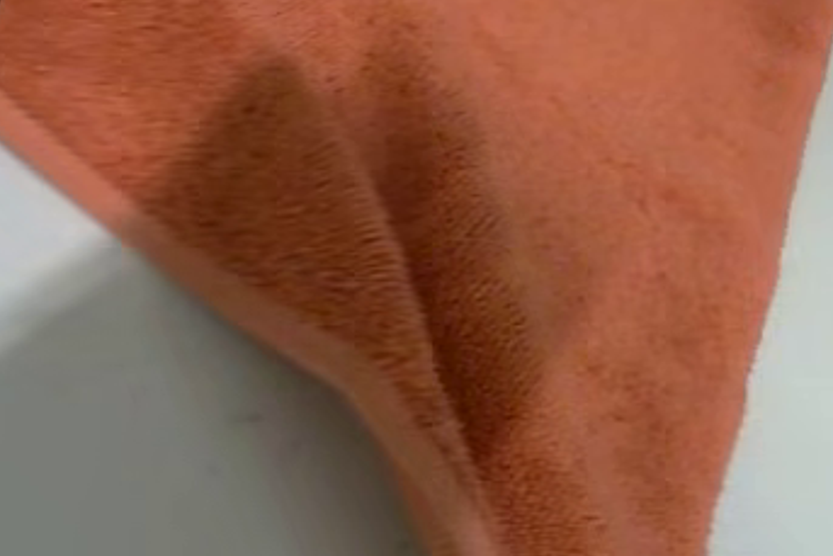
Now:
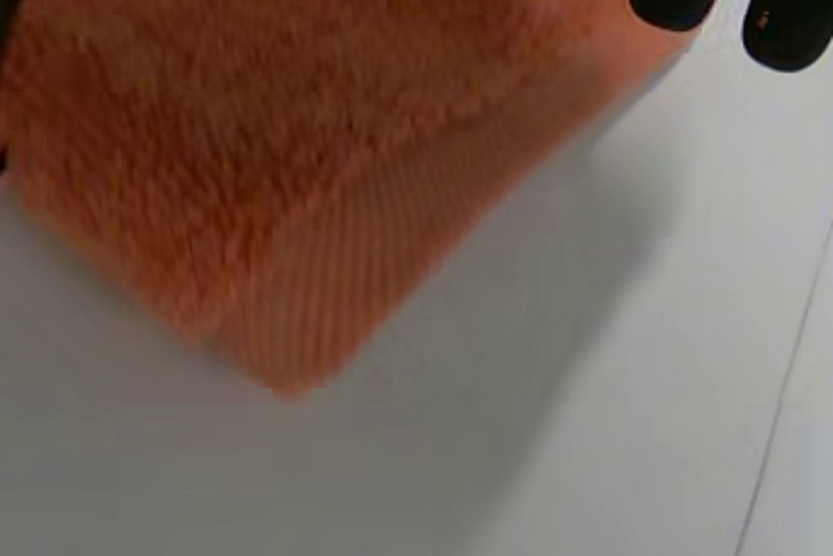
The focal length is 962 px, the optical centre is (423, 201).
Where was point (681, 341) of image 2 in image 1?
out of view
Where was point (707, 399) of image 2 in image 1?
out of view
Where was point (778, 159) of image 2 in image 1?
out of view
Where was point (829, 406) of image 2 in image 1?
out of view
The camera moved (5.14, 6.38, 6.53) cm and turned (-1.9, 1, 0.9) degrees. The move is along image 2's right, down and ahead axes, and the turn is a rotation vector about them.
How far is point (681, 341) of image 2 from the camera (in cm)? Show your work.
In image 1: out of view, so can't triangulate
Depth ≈ 18.5 cm
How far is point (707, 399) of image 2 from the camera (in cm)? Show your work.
In image 1: out of view, so can't triangulate
Depth ≈ 17.9 cm
